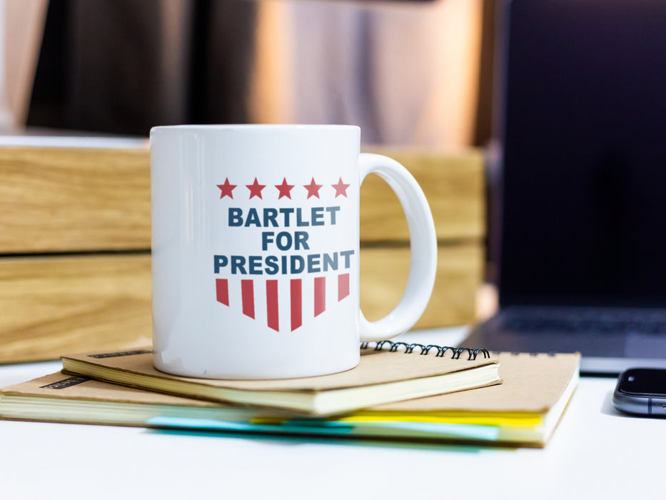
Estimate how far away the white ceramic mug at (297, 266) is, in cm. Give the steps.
Endpoints: (152, 250), (436, 250)
True size: about 15.0 cm
Apparent size = 436 - 152 = 284 px
Focal length: about 750 px
Depth = focal length * true size / apparent size = 750 * 15.0 / 284 = 39.6 cm
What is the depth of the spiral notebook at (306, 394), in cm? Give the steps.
Endpoints: (64, 369), (499, 364)
True size: about 22.9 cm
Apparent size = sqrt((499 - 64)^2 + (369 - 364)^2) = 435 px
Depth = focal length * true size / apparent size = 750 * 22.9 / 435 = 39.5 cm
